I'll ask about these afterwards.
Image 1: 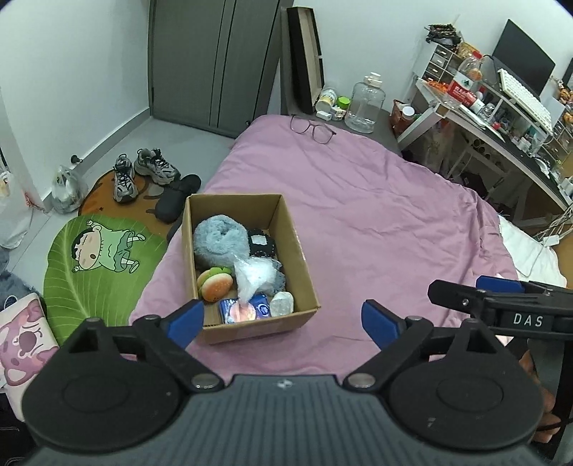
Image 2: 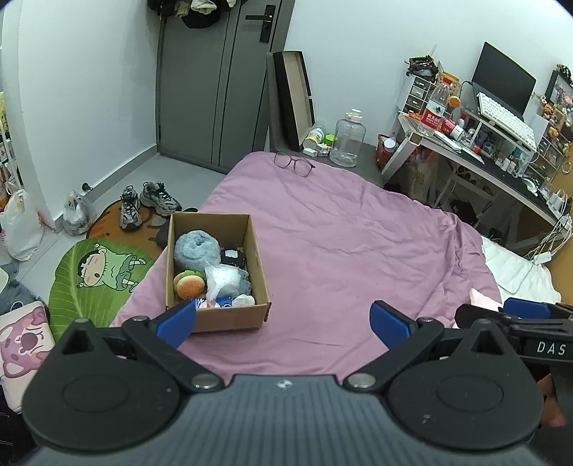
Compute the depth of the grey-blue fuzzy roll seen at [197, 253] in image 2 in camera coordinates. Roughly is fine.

About 0.45 metres

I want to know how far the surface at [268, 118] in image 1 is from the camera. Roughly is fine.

About 0.75 metres

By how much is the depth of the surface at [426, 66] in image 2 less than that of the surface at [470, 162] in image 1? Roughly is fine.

0.29 metres

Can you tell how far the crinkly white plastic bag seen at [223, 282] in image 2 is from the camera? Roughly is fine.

About 0.43 metres

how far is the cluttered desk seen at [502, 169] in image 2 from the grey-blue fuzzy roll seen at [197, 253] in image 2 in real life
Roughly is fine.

About 1.26 metres

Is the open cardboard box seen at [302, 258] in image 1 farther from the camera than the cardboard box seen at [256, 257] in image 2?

No

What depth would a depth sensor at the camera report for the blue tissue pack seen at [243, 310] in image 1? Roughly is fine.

About 0.38 metres

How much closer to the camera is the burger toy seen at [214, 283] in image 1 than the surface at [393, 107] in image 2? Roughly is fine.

0.76 metres

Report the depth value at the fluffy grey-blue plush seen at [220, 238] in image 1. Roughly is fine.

About 0.38 metres

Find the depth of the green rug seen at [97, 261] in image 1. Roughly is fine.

About 0.84 metres

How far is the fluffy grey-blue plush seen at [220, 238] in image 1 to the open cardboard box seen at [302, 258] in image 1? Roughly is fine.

About 0.12 metres

